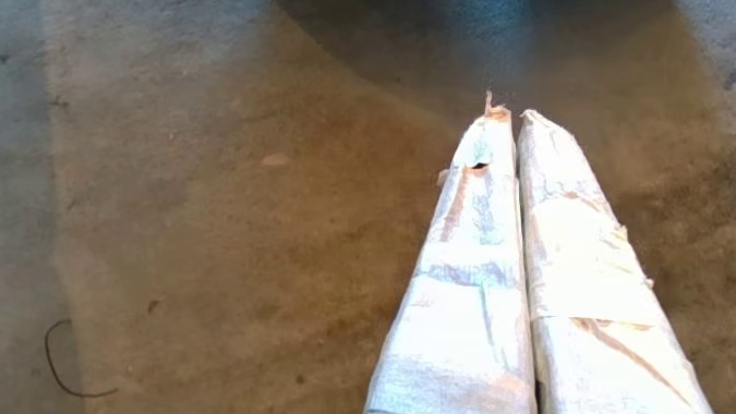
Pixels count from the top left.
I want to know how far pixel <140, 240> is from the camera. about 789 mm
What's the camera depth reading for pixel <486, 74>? about 869 mm
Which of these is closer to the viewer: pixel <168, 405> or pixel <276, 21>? pixel <168, 405>
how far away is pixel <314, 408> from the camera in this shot about 700 mm
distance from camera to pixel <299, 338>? about 732 mm
